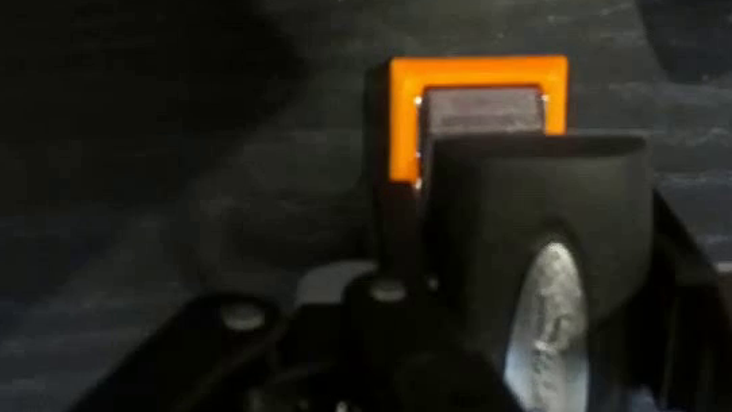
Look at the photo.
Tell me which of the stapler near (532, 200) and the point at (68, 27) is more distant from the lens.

The point at (68, 27)

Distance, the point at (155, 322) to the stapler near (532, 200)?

0.097 m

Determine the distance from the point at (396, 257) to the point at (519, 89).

0.063 m

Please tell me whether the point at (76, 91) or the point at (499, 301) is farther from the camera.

The point at (76, 91)

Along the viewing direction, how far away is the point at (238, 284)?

0.211 m

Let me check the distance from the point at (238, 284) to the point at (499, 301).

0.079 m

